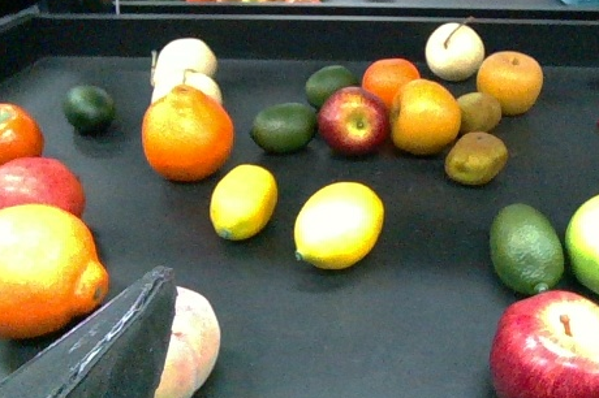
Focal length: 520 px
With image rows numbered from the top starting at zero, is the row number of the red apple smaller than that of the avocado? no
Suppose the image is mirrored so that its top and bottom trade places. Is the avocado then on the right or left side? right
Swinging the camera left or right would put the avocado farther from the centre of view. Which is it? left
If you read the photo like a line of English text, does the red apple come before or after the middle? after
